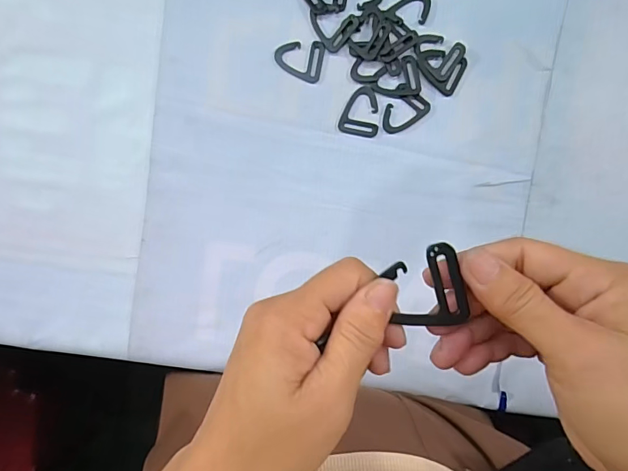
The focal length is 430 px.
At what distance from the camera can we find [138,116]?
403mm

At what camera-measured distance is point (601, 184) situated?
39.4 cm

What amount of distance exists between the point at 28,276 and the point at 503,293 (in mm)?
430

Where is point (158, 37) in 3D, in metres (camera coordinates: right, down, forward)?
(-0.144, -0.183, 0.396)

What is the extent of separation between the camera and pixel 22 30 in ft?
1.320

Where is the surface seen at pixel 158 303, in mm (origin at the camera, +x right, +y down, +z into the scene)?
(-148, 65, 409)

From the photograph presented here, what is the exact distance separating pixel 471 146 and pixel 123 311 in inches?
14.18

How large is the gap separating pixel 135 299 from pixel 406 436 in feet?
0.891

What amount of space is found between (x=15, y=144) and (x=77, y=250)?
0.372 feet

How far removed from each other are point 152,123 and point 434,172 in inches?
10.47

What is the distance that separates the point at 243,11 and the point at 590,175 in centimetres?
35.1

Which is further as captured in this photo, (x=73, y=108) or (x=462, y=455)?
(x=73, y=108)

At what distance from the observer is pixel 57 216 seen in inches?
16.04

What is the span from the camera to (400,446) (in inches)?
11.21

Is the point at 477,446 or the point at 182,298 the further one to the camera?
the point at 182,298

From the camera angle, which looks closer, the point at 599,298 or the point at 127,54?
the point at 599,298

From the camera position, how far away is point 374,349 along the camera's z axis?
0.573 feet

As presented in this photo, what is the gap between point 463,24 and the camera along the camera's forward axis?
15.17 inches

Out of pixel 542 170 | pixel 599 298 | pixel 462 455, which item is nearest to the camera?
pixel 599 298

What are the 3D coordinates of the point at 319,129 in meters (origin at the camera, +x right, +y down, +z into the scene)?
(0.005, -0.099, 0.400)

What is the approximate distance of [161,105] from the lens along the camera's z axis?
40.4 cm

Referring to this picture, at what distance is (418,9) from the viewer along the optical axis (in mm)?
387

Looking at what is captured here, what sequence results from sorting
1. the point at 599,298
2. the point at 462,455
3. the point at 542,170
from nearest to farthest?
the point at 599,298, the point at 462,455, the point at 542,170
